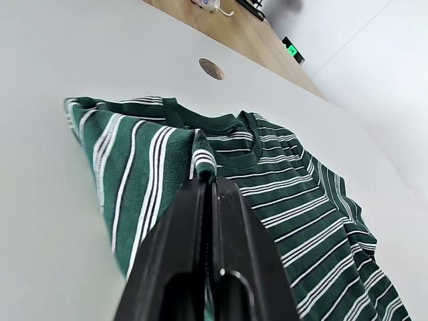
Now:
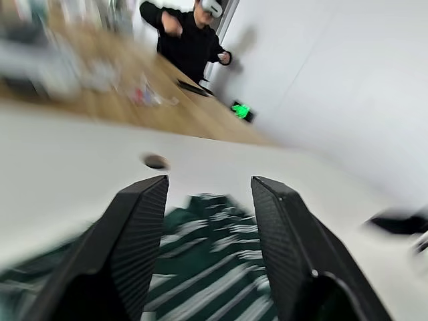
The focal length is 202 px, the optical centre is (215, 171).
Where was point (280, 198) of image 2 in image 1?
on the gripper
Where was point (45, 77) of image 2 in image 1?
out of view
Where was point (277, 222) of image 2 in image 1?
on the gripper
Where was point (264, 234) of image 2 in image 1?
on the gripper
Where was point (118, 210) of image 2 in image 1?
on the gripper
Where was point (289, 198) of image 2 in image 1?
on the gripper
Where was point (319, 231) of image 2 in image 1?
on the gripper
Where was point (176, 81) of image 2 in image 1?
out of view
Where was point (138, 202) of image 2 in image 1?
on the gripper
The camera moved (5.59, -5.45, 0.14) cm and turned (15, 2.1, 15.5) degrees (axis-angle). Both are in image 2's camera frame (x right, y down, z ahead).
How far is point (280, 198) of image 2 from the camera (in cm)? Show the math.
In image 1: it moves with the camera, so can't triangulate
Depth ≈ 6.8 cm
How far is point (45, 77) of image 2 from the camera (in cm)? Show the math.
In image 1: out of view, so can't triangulate
Depth ≈ 35.3 cm
